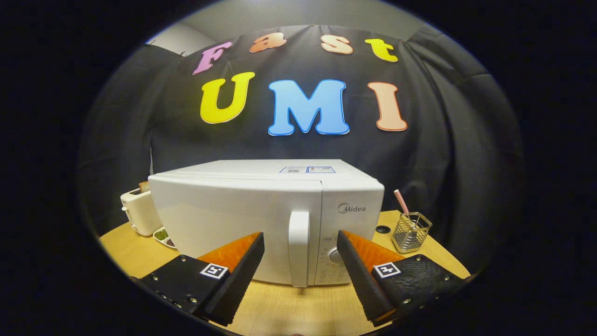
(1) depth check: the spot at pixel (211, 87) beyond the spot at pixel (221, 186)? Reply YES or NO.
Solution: YES.
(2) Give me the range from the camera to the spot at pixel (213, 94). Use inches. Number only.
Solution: 23.8
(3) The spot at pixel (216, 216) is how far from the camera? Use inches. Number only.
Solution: 6.6
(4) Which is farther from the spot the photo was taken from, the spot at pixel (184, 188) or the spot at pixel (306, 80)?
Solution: spot at pixel (306, 80)
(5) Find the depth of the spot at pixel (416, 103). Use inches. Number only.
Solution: 19.6
